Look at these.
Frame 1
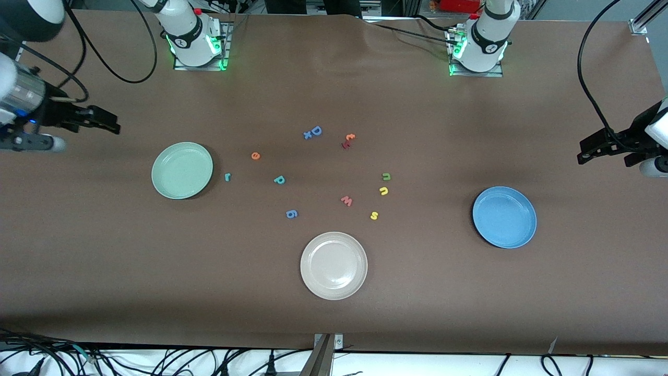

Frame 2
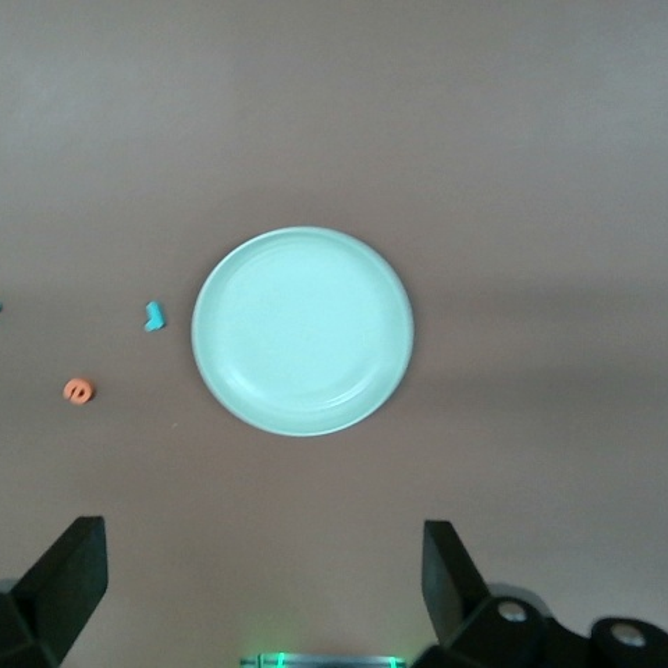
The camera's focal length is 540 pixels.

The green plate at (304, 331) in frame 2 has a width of 20 centimeters.
